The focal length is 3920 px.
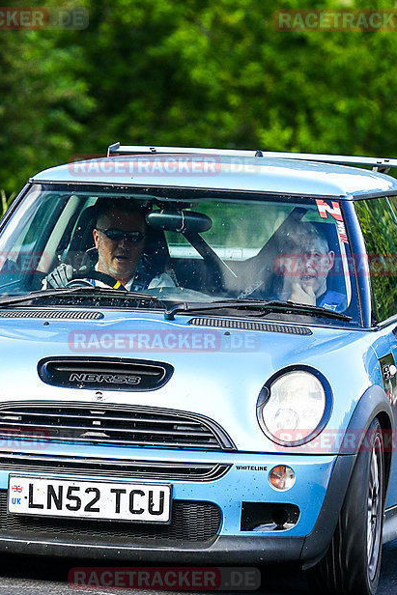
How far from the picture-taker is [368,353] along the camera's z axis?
14.5 m

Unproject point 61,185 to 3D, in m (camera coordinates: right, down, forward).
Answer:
(-0.57, -0.46, 16.24)

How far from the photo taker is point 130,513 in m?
13.5

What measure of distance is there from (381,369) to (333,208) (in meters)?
1.25

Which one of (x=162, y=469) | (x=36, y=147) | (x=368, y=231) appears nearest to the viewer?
(x=162, y=469)

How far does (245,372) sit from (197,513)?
0.53 metres

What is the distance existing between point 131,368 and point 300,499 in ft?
2.46

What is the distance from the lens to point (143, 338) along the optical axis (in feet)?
45.8

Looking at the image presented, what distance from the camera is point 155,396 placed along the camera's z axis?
13.5 metres

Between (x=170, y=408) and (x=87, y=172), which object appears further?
(x=87, y=172)

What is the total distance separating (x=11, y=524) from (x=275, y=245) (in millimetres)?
2163

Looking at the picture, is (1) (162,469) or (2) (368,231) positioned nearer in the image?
(1) (162,469)

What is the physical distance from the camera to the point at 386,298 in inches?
630

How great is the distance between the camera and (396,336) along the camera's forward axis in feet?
51.3

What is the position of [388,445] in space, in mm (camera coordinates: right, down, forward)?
(722, 563, 14920)

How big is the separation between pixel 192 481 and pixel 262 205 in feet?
8.31

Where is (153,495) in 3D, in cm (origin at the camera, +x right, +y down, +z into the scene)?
(-16, 68, 1346)

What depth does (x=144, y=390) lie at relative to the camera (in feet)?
44.5

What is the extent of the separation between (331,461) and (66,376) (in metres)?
0.98

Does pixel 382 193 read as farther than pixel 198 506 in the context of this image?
Yes

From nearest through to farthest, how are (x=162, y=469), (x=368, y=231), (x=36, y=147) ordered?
(x=162, y=469)
(x=368, y=231)
(x=36, y=147)

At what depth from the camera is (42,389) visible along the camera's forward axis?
13.7m

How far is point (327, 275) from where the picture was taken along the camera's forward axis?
1527 centimetres
